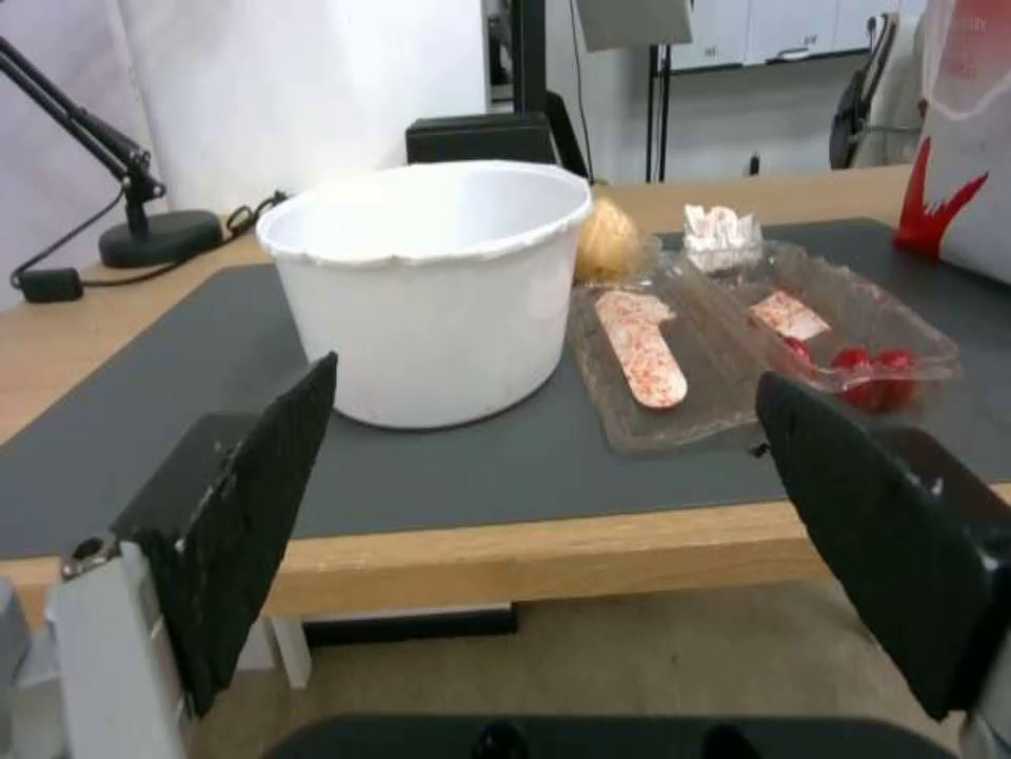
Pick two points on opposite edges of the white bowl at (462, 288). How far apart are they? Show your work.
True span ≈ 18.3 cm
Opposite edges: (294, 322), (573, 266)
Apparent span = √((573 - 294)² + (322 - 266)²) = 285 px
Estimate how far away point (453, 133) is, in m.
0.694
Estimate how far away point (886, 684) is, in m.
1.013
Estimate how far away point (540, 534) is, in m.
0.256
